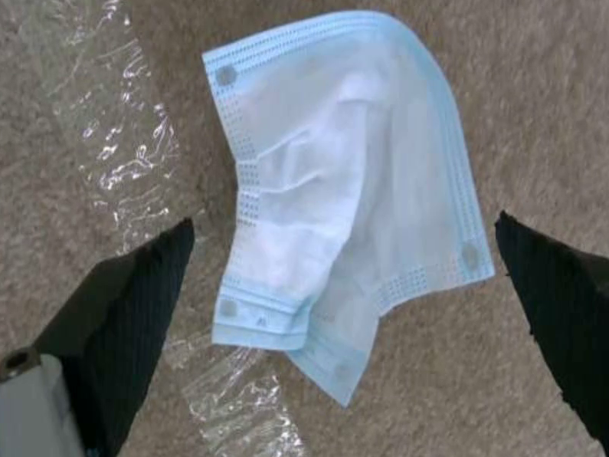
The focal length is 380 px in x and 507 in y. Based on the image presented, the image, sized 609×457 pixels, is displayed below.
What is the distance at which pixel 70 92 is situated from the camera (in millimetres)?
182

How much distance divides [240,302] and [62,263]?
9.7 cm

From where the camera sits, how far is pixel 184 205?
197 millimetres

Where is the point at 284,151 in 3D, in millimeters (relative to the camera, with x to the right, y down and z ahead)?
(-8, -25, 160)

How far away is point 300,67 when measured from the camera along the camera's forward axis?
15.4 cm

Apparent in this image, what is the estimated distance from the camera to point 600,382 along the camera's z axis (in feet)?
0.272

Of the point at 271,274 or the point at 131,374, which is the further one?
the point at 271,274

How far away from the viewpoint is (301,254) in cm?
15.9

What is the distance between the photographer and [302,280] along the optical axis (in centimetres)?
15.9

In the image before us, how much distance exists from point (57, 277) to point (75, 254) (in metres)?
0.011

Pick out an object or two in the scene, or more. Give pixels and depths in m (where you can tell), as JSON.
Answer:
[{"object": "pale blue face mask", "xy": [347, 187]}, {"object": "floor", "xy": [561, 71], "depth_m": 0.251}]

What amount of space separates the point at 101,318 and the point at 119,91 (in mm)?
135

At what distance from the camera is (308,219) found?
15.9 cm

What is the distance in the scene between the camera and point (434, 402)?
240 mm

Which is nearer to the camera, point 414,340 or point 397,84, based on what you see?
point 397,84

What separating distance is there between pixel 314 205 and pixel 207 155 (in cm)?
7.2

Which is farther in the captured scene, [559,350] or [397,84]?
[397,84]

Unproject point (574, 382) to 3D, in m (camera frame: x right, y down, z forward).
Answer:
(0.069, 0.029, 0.091)
